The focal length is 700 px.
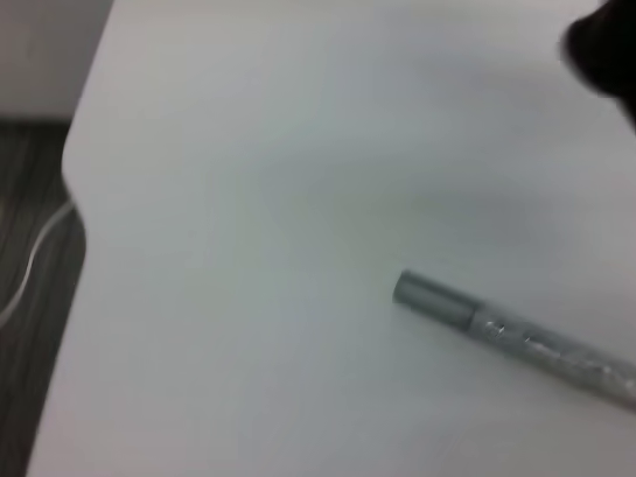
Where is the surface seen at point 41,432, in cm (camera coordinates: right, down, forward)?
(-10.2, 7.2, 26.8)

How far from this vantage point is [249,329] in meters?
0.29

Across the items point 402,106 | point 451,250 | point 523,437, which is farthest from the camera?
point 402,106

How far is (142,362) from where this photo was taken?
28.1 cm

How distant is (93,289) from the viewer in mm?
300

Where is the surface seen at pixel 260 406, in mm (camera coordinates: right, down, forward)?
(-21, 63, 269)

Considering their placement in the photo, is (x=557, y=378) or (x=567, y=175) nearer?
(x=557, y=378)

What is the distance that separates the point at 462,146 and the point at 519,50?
7.6 centimetres

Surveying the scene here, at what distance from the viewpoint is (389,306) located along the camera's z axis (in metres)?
0.29

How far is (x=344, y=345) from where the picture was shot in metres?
0.28

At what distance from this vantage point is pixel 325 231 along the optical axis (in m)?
0.31

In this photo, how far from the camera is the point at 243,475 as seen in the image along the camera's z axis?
0.837 ft

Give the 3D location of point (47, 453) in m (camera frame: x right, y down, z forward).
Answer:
(-0.098, 0.078, 0.263)

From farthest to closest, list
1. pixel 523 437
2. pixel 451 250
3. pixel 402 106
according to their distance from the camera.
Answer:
pixel 402 106 → pixel 451 250 → pixel 523 437

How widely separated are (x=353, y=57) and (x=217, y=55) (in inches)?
2.82

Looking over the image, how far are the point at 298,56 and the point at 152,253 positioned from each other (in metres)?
0.14

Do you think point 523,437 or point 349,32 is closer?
point 523,437

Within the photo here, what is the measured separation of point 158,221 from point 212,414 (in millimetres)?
95

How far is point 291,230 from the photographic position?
0.31 m

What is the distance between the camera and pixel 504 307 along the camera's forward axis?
0.946ft

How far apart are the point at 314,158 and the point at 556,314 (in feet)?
0.43

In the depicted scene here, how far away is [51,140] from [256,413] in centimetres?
132.8

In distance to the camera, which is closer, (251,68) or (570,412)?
(570,412)
